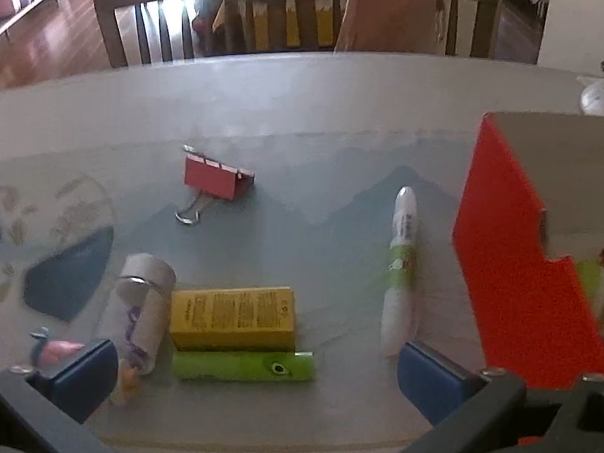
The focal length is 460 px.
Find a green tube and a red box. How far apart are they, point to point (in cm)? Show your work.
Green tube: at (245, 367), depth ≈ 24.4 cm
Red box: at (518, 273), depth ≈ 20.3 cm
Gap across the image ≈ 14.6 cm
Depth gap = 24.4 − 20.3 = 4.1 cm
Straight-line distance = √(gap across the image² + depth gap²) = √(14.6² + 4.1²) = 15.2 cm
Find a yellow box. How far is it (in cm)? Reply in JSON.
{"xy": [233, 320], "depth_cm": 24.8}
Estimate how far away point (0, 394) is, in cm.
7.3
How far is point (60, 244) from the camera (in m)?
0.345
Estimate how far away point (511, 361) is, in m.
0.207
